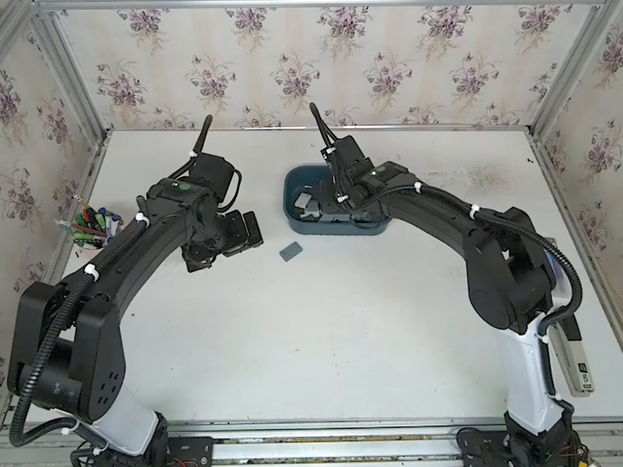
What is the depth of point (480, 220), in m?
0.579
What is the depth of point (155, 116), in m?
1.219
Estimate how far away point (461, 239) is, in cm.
57.8
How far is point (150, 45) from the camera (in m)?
1.069
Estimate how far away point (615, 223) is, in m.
0.995
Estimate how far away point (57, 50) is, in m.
1.021
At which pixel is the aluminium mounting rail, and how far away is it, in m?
(341, 458), 0.754 m
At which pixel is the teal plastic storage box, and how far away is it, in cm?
(302, 216), 102.8 cm
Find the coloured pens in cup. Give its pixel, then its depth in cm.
(88, 229), 88.7 cm
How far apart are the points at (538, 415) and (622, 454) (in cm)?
28.2
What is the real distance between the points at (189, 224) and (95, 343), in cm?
20.5
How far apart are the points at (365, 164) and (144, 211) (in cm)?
36.9
